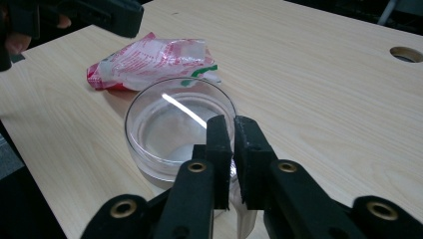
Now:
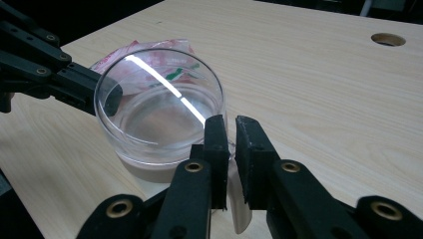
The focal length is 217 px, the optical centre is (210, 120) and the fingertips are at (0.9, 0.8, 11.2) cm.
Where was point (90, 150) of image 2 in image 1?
[102, 142]
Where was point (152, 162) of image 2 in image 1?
[161, 171]
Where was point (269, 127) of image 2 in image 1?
[277, 136]
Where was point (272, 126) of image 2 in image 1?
[280, 136]
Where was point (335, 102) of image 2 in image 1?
[345, 116]
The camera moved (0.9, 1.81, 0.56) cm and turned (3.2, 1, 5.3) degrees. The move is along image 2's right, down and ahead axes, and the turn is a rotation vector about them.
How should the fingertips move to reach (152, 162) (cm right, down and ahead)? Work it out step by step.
In image 1: (161, 171)
Lens distortion: small
Without the rotation = (161, 171) rotated by (-3.2, -1, -5.3) degrees = (162, 189)
Parallax in y = 189 - 162 = 27 px
Pixels from centre = 189 - 120 = 69 px
Depth = (focal length × move down - pixels from centre × move ahead) / parallax = (217 × 1.81 - 69 × 0.56) / 27 = (392.77 - 38.64) / 27 = 354.13 / 27 = 13.1 cm
Right of the camera = (x - centre x) × depth / focal length = (152 - 210) × 13.1 / 217 = -3.5 cm
Down from the camera = (y - centre y) × depth / focal length = (162 - 120) × 13.1 / 217 = 2.5 cm
Offset = (right, down, depth) - fingertips = (-3.5, 2.5, 13.1) - (0.9, 0.8, 11.2) = (-4.4, 1.7, 1.9) cm
Is that point where the fingertips would close? no
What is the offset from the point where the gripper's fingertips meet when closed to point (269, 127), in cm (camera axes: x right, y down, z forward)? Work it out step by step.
In image 1: (277, 136)
Lens distortion: small
Without the rotation = (277, 136) rotated by (-3.2, -1, -5.3) degrees = (275, 142)
Parallax in y = 142 - 127 = 15 px
Pixels from centre = 142 - 120 = 22 px
Depth = (focal length × move down - pixels from centre × move ahead) / parallax = (217 × 1.81 - 22 × 0.56) / 15 = (392.77 - 12.32) / 15 = 380.45 / 15 = 25.4 cm
Right of the camera = (x - centre x) × depth / focal length = (269 - 210) × 25.4 / 217 = 6.9 cm
Down from the camera = (y - centre y) × depth / focal length = (127 - 120) × 25.4 / 217 = 0.8 cm
Offset = (right, down, depth) - fingertips = (6.9, 0.8, 25.4) - (0.9, 0.8, 11.2) = (6.0, 0.0, 14.2) cm
Is that point where the fingertips would close? no
